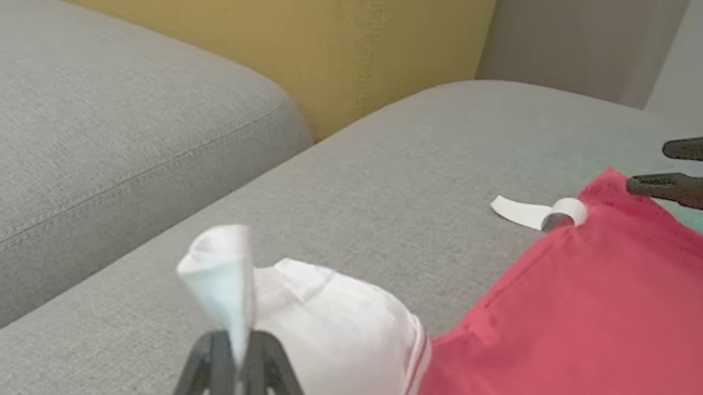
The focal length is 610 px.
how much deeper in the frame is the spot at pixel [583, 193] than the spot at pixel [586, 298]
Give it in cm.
9.2
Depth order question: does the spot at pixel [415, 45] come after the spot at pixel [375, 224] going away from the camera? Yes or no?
yes
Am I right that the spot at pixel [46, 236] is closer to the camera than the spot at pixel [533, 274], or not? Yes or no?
no
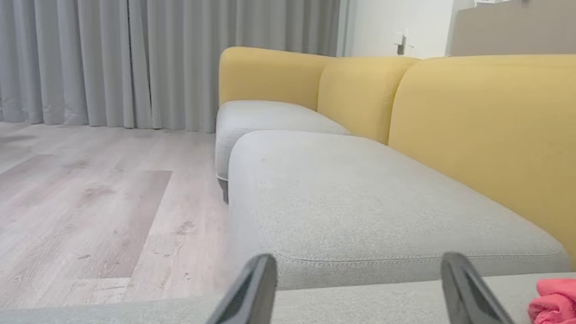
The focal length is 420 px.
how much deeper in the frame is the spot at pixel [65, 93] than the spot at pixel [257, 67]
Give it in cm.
63.8
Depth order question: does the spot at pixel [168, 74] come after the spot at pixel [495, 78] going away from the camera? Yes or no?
yes
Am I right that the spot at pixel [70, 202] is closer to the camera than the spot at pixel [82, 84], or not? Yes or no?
yes
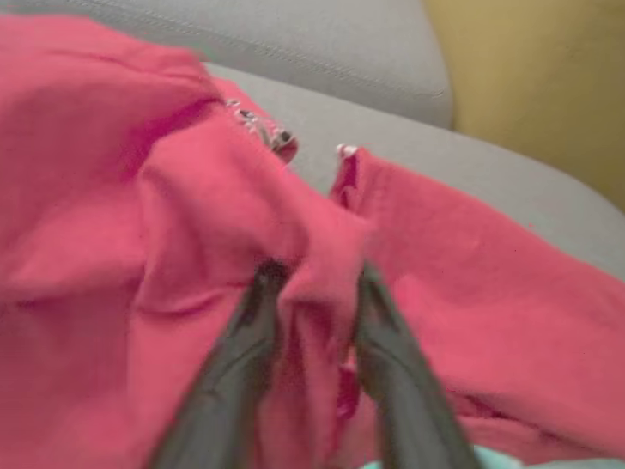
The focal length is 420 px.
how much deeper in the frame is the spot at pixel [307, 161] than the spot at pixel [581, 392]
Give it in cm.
10.2
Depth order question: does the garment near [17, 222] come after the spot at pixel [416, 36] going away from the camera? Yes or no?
no
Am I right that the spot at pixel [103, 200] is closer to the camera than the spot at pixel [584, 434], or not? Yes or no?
yes
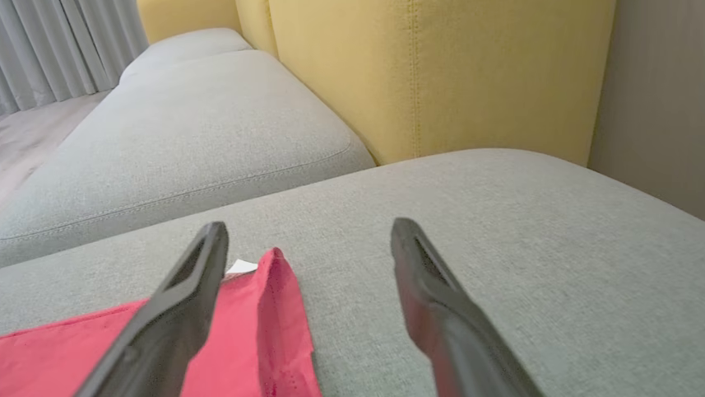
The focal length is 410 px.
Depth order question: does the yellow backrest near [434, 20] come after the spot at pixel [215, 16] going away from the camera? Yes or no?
no
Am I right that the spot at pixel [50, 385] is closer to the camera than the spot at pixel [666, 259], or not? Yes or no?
yes
